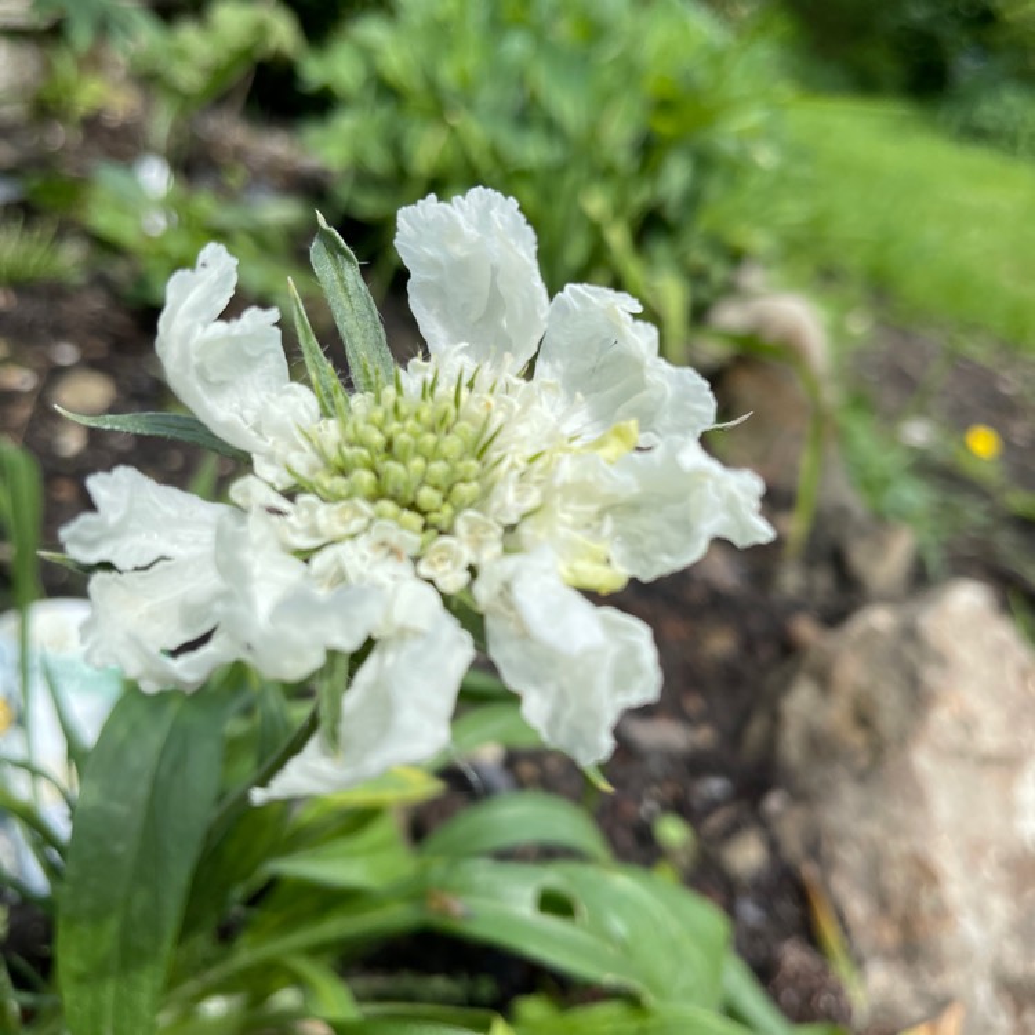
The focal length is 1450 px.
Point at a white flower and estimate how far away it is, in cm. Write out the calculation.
Location: (421, 503)
Endpoints: (90, 591), (714, 420)
Span in the image = √((714 − 90)² + (591 − 420)²) = 647 px
Actual span ≈ 6.1 cm
Depth = focal length × actual span ÷ span in the image = 1450 × 6.1 ÷ 647 = 13.7 cm
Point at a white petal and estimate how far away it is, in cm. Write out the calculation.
Location: (566, 656)
Endpoints: (494, 562), (613, 747)
Span in the image = √((613 − 494)² + (747 − 562)²) = 220 px
Actual span ≈ 2.0 cm
Depth = focal length × actual span ÷ span in the image = 1450 × 2.0 ÷ 220 = 13.2 cm
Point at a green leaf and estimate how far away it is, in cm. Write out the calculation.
Location: (588, 925)
Endpoints: (425, 883), (726, 958)
Span in the image = √((726 − 425)² + (958 − 883)²) = 310 px
Actual span ≈ 3.9 cm
Depth = focal length × actual span ÷ span in the image = 1450 × 3.9 ÷ 310 = 18.2 cm
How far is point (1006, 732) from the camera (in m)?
0.246
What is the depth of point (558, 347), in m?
0.149
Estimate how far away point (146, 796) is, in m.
0.149
